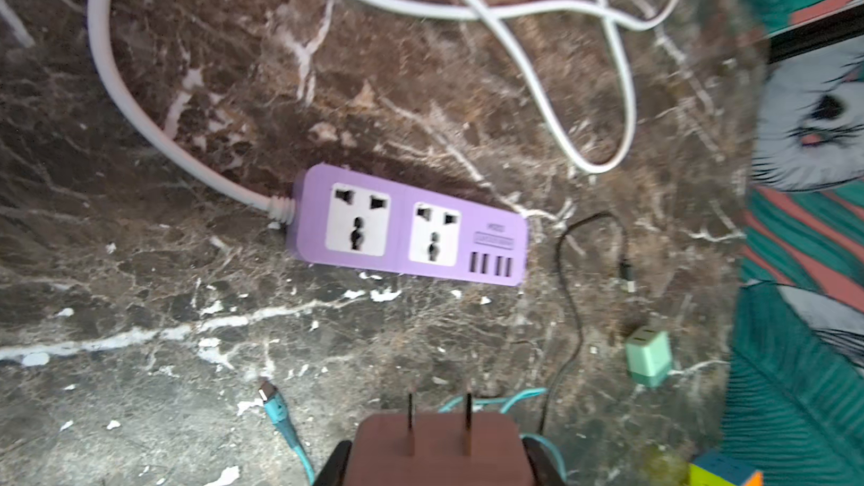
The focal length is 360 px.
**Is the mint-green adapter at [649, 357] small enough across to fit a 0.038 m opening?
(A) Yes (B) No**
(B) No

**From where the camera stands, is the mint-green adapter at [649, 357] or the pink adapter at [435, 475] closer?
(A) the mint-green adapter (B) the pink adapter**
(B) the pink adapter

**Distance between the pink adapter at [435, 475] and the mint-green adapter at [649, 357] please
(A) 0.37 m (B) 0.73 m**
(A) 0.37 m

